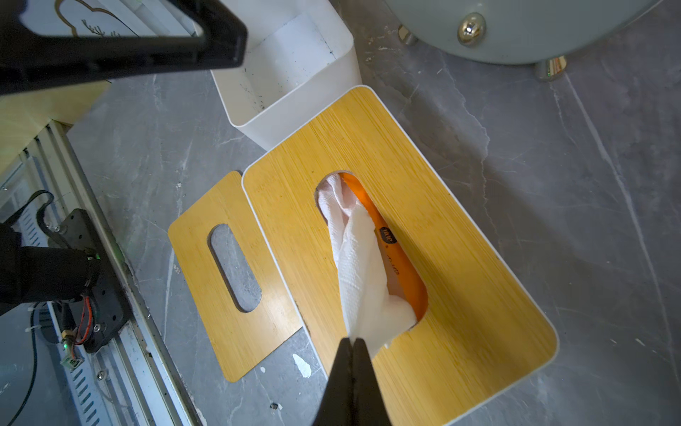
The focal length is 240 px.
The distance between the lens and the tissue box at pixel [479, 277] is 0.145 m.
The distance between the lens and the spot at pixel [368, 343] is 0.094 m.
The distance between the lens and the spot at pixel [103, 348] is 0.299 m.
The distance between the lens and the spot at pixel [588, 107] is 0.242 m.
